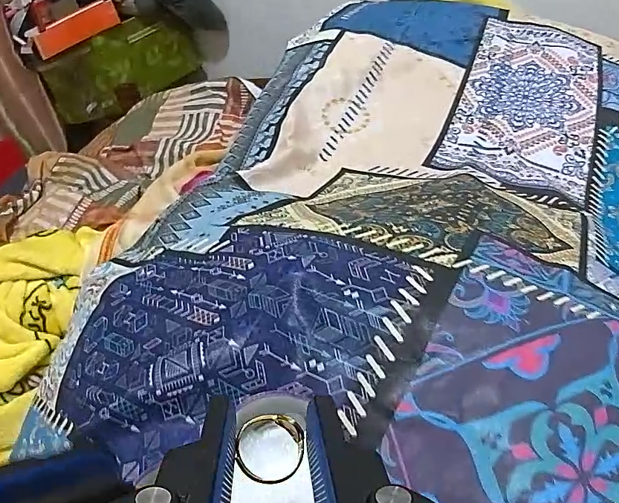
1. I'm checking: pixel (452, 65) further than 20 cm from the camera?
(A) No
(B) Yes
B
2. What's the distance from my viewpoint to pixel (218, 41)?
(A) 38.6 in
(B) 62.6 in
B
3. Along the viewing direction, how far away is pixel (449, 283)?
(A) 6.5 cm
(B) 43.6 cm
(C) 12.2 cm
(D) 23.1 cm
D
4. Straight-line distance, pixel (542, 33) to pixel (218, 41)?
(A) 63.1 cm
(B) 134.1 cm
B
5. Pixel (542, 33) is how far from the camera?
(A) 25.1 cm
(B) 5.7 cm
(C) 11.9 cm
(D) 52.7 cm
D
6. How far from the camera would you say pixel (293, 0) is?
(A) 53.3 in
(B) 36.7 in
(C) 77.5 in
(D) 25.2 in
A
